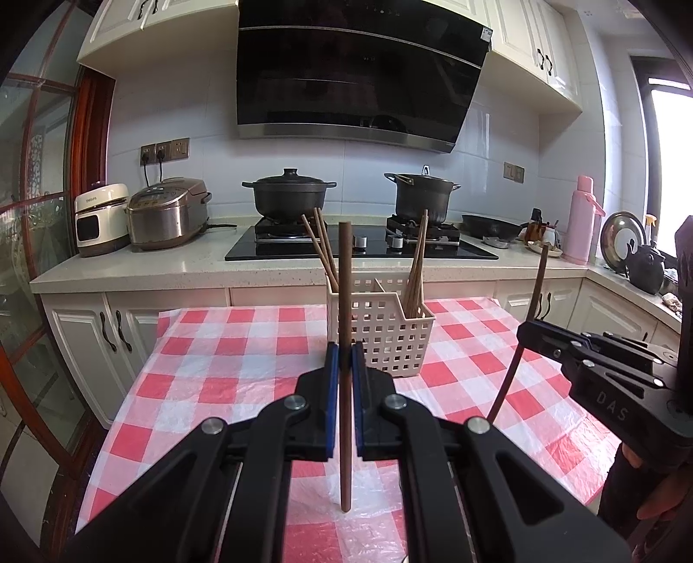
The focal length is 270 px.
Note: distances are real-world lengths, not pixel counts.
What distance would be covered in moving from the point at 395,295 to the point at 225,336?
338 millimetres

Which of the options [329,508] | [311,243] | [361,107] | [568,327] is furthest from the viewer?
[568,327]

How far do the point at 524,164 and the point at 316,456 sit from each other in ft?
5.660

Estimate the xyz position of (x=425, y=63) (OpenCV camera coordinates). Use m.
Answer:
(0.290, -0.807, 0.689)

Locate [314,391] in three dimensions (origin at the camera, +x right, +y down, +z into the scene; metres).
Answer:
(-0.010, 0.035, 0.082)

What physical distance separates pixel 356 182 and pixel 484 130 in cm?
77.3

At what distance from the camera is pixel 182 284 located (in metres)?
0.522

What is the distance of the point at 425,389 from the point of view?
0.367m

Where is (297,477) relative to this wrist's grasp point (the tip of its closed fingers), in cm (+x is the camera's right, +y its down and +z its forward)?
(-5.1, 16.9, 9.7)

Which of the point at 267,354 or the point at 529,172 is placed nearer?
the point at 267,354

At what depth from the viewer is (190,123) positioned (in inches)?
33.19

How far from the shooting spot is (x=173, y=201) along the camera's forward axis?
2.122 ft

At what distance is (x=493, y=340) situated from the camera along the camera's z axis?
0.489 meters

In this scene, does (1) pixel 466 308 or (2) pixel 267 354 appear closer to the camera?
(2) pixel 267 354

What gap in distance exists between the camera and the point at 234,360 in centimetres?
41.0

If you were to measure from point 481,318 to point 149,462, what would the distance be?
693 mm

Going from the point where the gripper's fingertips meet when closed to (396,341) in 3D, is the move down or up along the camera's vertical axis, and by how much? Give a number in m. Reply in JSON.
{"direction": "down", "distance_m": 0.043}

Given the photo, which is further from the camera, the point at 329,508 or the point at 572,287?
the point at 572,287

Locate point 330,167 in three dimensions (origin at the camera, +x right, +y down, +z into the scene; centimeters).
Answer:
(-6.4, -49.6, 105.0)

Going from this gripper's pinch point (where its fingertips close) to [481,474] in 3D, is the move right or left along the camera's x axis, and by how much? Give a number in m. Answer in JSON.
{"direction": "right", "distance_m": 0.032}

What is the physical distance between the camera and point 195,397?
31.6 centimetres

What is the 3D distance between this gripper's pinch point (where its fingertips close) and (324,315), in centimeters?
44.7

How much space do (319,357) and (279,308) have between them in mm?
204

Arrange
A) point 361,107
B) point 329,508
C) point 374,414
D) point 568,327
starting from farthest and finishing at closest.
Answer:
1. point 568,327
2. point 361,107
3. point 329,508
4. point 374,414

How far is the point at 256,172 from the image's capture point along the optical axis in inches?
39.28

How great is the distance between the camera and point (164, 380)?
333 millimetres

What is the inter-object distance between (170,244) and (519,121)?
1.797 metres
